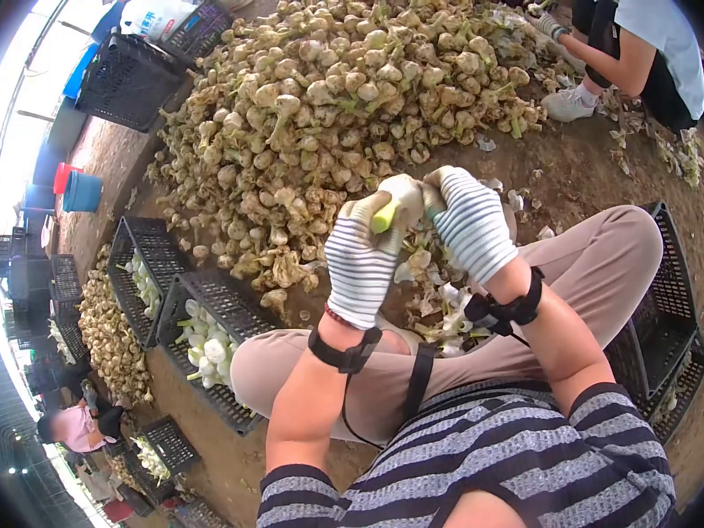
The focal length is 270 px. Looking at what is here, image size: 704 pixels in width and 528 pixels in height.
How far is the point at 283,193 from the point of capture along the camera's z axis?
2.037ft

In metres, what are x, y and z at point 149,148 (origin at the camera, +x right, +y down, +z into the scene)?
(-0.950, -0.538, 0.907)

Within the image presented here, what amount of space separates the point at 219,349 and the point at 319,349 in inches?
18.57

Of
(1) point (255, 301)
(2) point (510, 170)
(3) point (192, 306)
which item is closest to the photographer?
(2) point (510, 170)

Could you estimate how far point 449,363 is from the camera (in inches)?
16.17

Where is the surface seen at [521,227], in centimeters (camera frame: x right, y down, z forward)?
(46.2, -9.9, 62.5)

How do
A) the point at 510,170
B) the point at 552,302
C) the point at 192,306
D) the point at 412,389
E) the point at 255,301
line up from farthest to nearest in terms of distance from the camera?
the point at 255,301 > the point at 192,306 > the point at 510,170 > the point at 412,389 > the point at 552,302

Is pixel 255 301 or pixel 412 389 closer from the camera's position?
pixel 412 389

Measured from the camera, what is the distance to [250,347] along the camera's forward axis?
0.359 m

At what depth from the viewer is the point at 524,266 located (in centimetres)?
25.0

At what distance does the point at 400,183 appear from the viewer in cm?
31.1

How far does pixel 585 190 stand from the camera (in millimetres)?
562

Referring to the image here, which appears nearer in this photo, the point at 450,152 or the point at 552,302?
the point at 552,302

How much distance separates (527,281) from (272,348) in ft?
1.096

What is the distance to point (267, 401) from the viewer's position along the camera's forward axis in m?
0.333

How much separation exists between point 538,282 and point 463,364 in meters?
0.203

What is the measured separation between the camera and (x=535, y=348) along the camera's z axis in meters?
0.263

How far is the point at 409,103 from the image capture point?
0.551 m

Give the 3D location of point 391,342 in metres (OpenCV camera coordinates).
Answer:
(0.091, 0.182, 0.607)

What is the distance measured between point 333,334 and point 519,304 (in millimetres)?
207

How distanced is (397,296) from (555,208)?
53.8 cm

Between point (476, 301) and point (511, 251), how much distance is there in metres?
0.081
